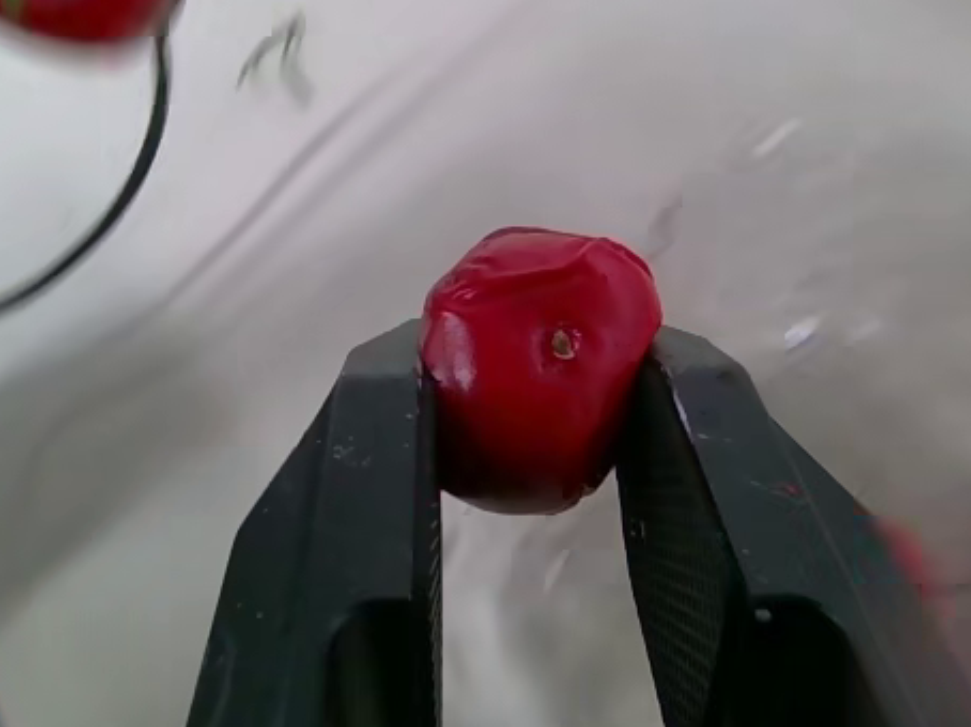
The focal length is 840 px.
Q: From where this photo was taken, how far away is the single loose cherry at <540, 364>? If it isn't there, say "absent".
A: 7.7 centimeters
